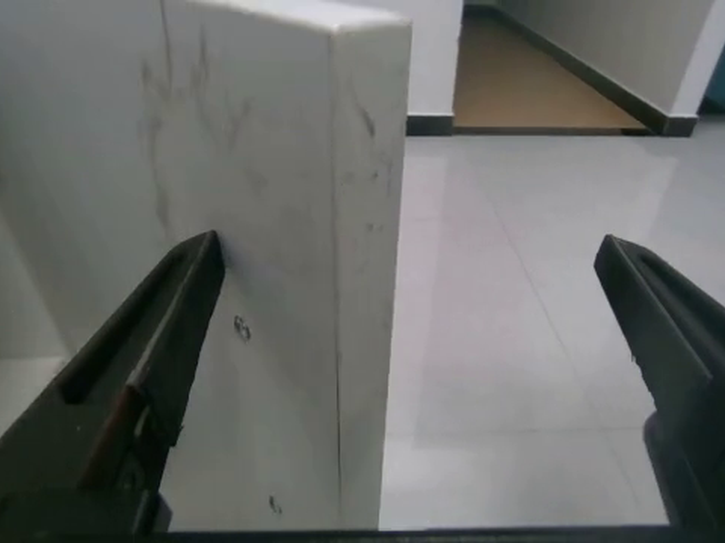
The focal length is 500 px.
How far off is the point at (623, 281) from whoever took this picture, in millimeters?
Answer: 110 millimeters.
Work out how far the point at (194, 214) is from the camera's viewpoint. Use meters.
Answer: 0.137 meters.
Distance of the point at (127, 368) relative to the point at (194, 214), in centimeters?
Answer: 6.2 centimeters.
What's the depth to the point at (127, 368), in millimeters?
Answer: 84 millimeters.
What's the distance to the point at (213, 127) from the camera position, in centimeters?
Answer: 11.1 centimeters.
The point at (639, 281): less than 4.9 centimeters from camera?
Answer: No.
